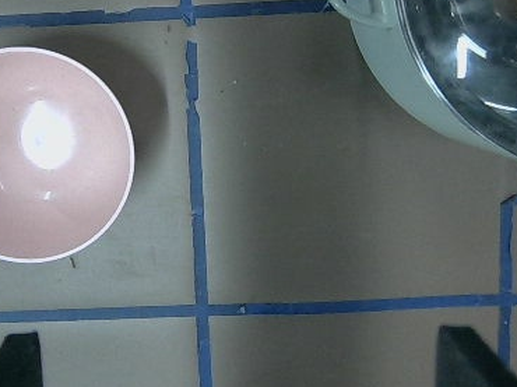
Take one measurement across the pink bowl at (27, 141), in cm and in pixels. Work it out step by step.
Physical size ≈ 14.7 cm
Edge pixels: (25, 48), (25, 261)
Apparent size = 261 − 48 = 213 px
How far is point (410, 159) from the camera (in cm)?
49.9
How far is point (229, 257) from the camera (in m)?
0.517
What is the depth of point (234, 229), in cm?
51.3
